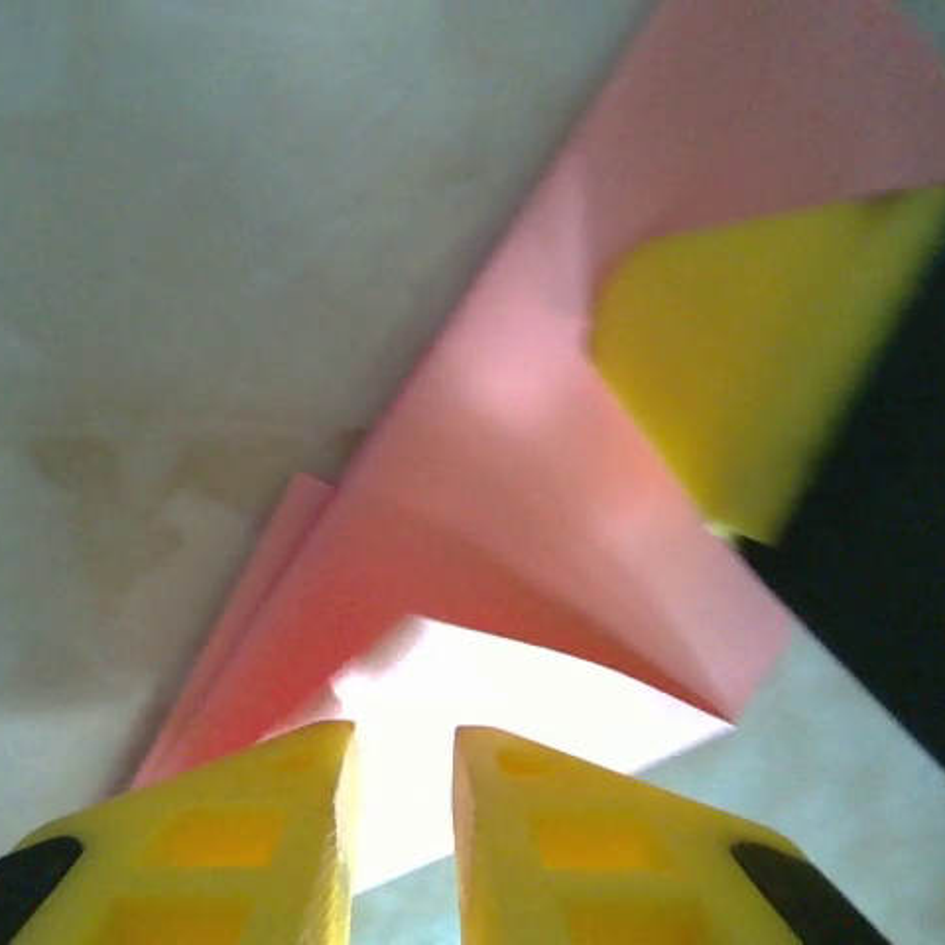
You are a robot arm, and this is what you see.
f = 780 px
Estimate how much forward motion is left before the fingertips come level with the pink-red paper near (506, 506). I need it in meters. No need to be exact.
To be level with the pink-red paper near (506, 506), the gripper must still advance 0.03 m.
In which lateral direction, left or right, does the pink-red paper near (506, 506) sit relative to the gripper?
From the hand's current position, the pink-red paper near (506, 506) is to the right.
